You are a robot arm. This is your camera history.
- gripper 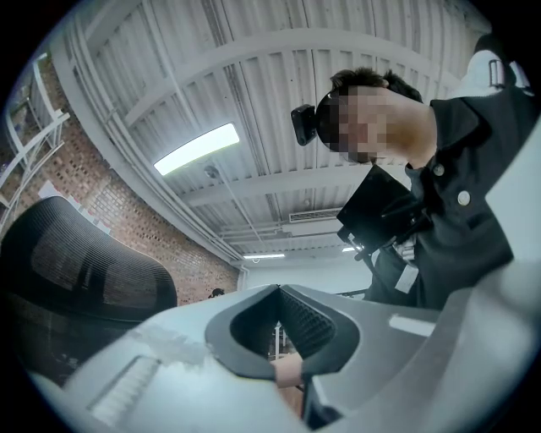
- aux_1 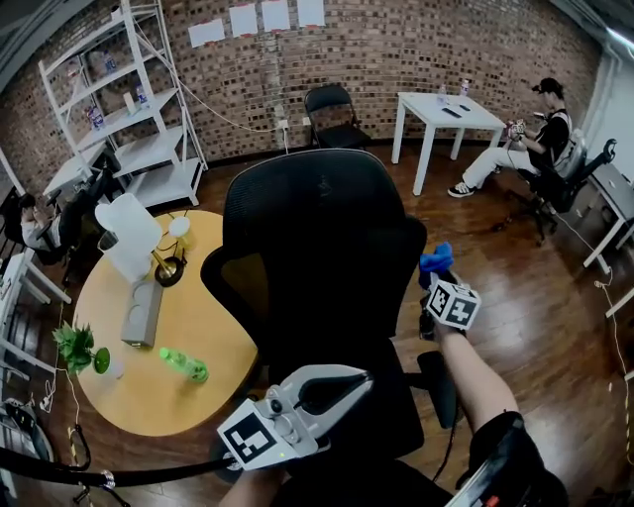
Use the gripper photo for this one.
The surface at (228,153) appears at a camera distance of one hundred sixty-nine centimetres.
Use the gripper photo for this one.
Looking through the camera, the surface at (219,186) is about two hundred nine centimetres away.
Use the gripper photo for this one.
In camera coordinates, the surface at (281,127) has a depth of one hundred forty centimetres.
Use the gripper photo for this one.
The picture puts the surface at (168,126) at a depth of one hundred twenty-six centimetres.
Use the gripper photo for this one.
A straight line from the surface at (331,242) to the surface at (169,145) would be four hundred thirty centimetres long.
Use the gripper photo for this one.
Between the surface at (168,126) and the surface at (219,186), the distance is one hundred twenty-three centimetres.
